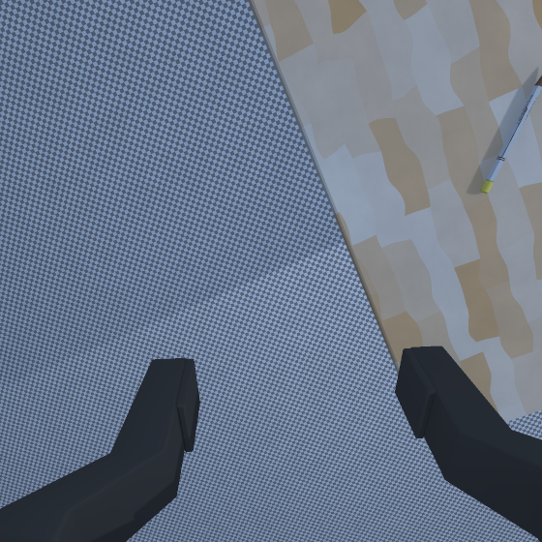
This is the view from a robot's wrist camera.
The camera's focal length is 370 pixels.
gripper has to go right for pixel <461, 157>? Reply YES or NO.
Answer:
YES.
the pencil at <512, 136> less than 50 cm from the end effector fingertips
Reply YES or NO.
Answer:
YES.
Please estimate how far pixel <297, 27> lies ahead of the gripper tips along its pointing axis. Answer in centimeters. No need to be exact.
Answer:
32
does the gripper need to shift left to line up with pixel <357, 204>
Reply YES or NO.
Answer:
NO.
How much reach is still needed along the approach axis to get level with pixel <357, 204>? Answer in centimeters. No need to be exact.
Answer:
28
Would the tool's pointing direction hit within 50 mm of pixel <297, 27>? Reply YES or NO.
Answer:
NO.
